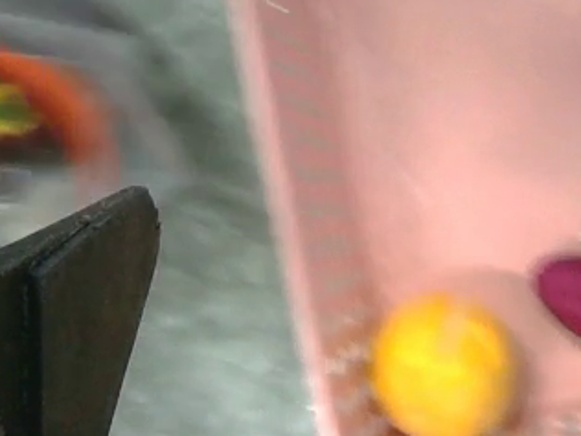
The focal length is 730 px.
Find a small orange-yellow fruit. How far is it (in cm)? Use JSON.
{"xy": [444, 354], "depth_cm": 27.0}
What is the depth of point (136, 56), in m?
0.38
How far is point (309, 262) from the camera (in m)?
0.27
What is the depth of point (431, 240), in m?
0.33
